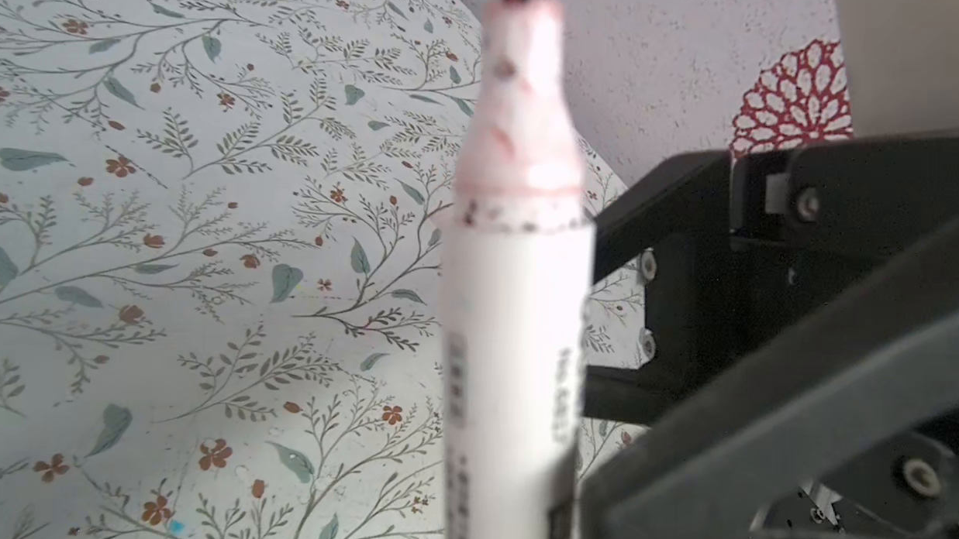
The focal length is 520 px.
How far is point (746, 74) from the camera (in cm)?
57.7
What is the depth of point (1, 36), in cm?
35.5
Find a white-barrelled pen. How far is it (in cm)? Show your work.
Location: (512, 377)
Edges: (442, 351), (582, 361)
Size in pixels = √((582 − 442)² + (361 − 351)²) = 140 px
Real size ≈ 1.5 cm
Depth = focal length × real size ÷ size in pixels = 520 × 1.5 ÷ 140 = 5.6 cm
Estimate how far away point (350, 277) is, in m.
0.39
